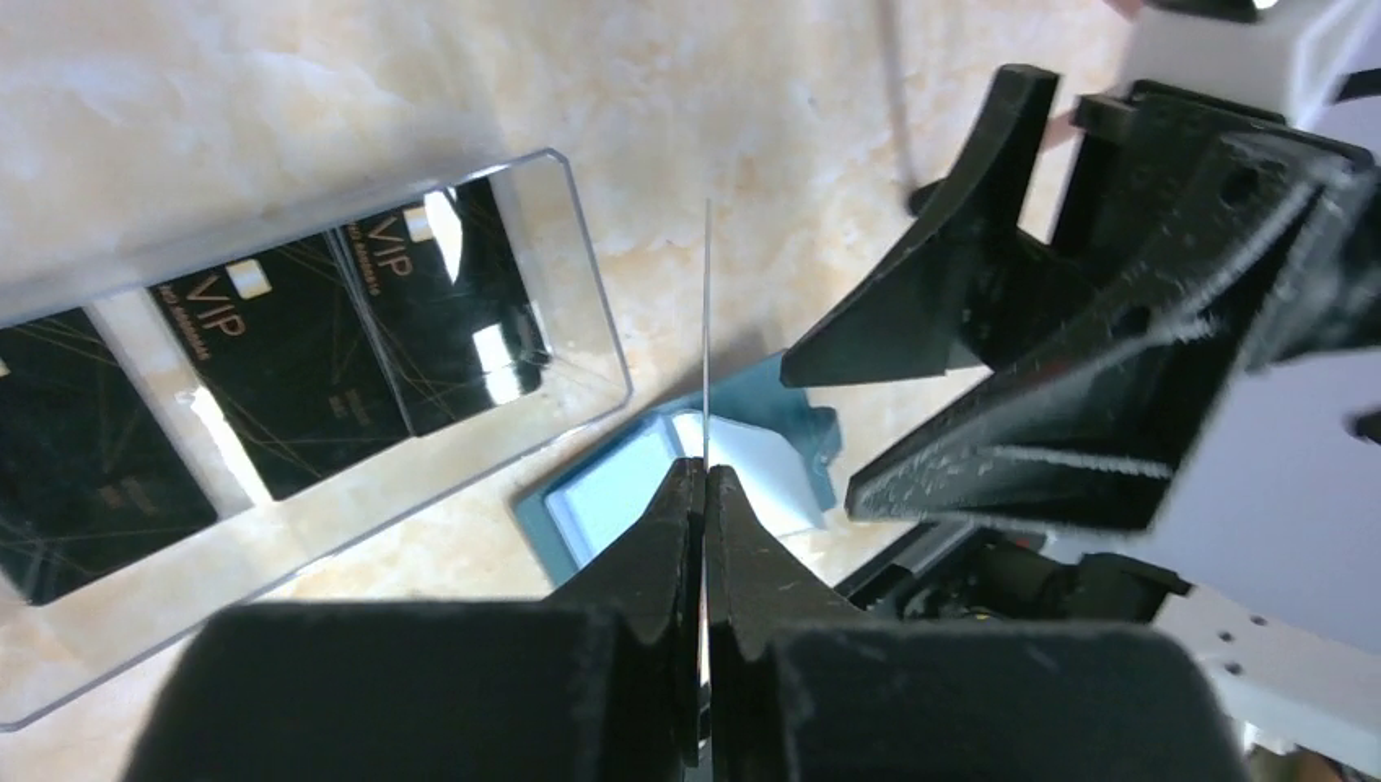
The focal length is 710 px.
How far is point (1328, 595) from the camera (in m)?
0.662
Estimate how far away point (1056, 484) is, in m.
0.193
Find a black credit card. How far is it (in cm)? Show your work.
Location: (103, 500)
Edge pixels: (7, 328), (121, 568)
Apparent size = sqrt((121 - 7)^2 + (568 - 328)^2) = 266 px
Physical size ≈ 8.1 cm
Distance = focal length * physical size / apparent size = 710 * 8.1 / 266 = 21.6 cm
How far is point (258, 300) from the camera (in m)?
0.230
